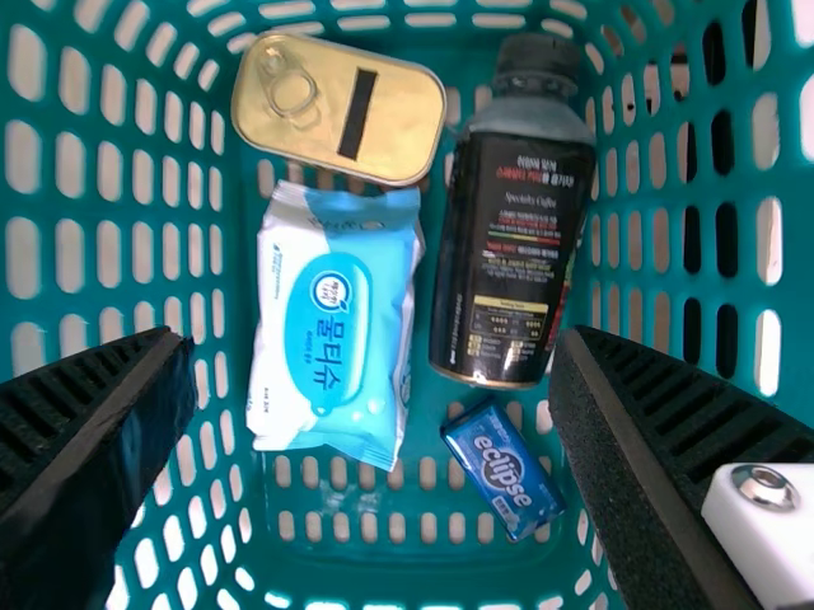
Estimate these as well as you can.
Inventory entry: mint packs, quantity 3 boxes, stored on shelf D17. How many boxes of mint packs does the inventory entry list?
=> The entry lists 3 boxes of mint packs.
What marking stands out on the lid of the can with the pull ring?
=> A black rectangular bar
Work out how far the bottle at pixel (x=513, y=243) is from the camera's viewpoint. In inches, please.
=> 8.8 in.
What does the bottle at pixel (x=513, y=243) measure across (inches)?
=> 2.5 in.
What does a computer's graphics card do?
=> It processes and renders the images that are shown on the screen.
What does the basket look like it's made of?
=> It looks like it's made of green plastic.
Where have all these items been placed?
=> They are lying in the bottom of a green basket with slotted holes.
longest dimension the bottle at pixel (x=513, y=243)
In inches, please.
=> 6.6 in.
